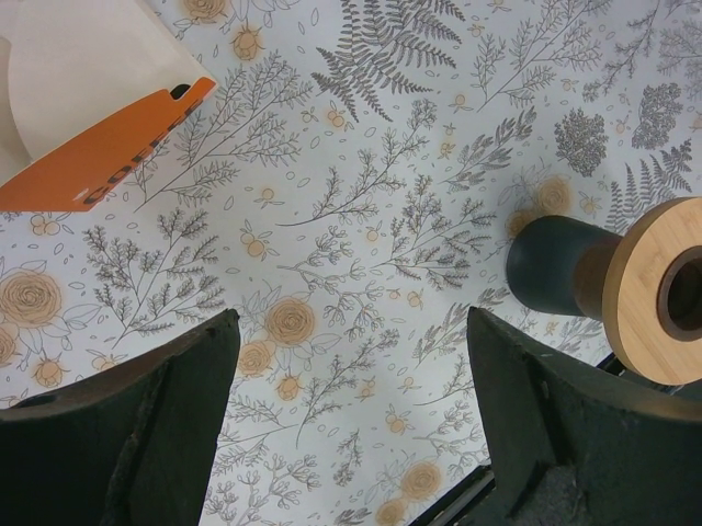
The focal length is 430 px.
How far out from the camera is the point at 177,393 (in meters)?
0.10

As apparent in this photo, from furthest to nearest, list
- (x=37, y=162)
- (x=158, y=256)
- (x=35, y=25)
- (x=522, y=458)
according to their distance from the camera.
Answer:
(x=158, y=256) > (x=35, y=25) > (x=37, y=162) > (x=522, y=458)

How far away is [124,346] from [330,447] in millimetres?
187

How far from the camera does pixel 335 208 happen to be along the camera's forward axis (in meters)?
0.34

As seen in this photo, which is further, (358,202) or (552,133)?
(552,133)

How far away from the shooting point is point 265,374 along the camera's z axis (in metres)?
0.35

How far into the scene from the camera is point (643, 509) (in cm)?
6.2

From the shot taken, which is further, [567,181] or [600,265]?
[567,181]

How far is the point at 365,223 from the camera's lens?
0.35 meters

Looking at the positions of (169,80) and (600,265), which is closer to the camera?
(169,80)

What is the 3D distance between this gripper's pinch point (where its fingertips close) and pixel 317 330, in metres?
0.21

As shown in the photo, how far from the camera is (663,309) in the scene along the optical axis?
0.849 ft

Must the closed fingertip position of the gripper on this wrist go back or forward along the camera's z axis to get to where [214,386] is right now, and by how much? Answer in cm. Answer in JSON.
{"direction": "back", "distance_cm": 2.7}

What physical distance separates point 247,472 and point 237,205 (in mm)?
220

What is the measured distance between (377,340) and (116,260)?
21.1cm

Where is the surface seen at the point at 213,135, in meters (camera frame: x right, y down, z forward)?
(-0.105, -0.093, 0.310)

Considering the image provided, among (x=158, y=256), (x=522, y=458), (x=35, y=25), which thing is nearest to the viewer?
(x=522, y=458)

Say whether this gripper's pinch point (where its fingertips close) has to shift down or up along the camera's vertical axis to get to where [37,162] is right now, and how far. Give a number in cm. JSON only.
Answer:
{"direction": "up", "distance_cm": 6.2}

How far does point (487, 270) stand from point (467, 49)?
0.19 meters

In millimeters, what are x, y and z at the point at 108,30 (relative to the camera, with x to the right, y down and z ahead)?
(-131, -123, 224)

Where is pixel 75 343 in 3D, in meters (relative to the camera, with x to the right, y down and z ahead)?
(-0.203, 0.057, 0.306)

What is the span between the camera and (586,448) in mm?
72

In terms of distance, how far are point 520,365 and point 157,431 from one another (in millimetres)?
81

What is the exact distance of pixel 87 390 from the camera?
8.0 cm

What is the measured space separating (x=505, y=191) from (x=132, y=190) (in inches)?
11.85

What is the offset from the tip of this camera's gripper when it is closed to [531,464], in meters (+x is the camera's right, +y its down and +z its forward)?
(0.041, 0.025, -0.054)

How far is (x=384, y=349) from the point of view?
37.2cm
